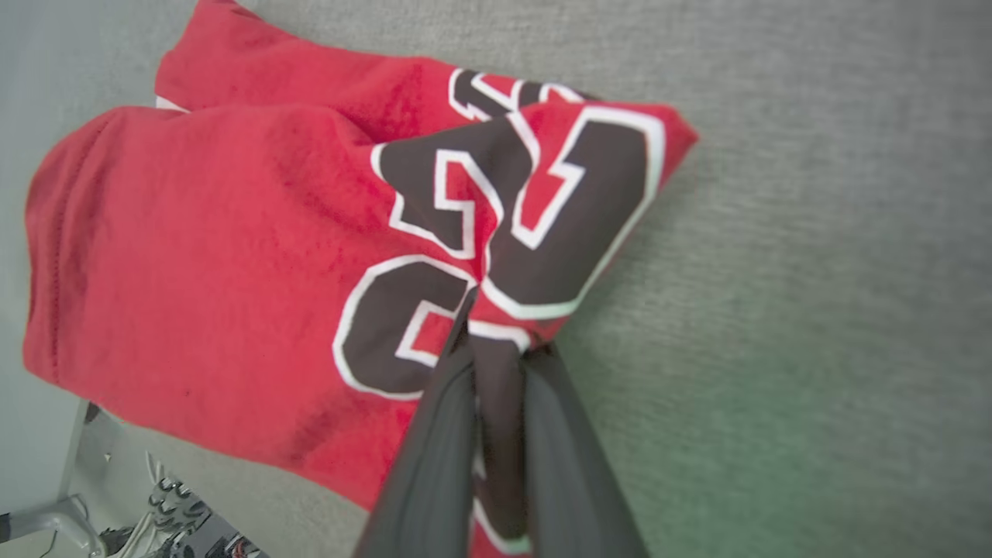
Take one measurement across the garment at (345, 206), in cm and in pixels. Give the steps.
True size ≈ 14.2 cm
Edges: (246, 458), (404, 58)
Size in pixels = √((404 - 246)² + (458 - 58)²) = 430 px
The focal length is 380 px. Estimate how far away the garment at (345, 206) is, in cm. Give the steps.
Depth = focal length · true size / size in pixels = 380 · 14.2 / 430 = 12.5 cm
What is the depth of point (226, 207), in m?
0.12
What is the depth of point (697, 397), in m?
0.09
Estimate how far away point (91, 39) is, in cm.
27.4
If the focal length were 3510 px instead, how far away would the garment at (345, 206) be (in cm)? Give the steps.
Depth = focal length · true size / size in pixels = 3510 · 14.2 / 430 = 115.9 cm
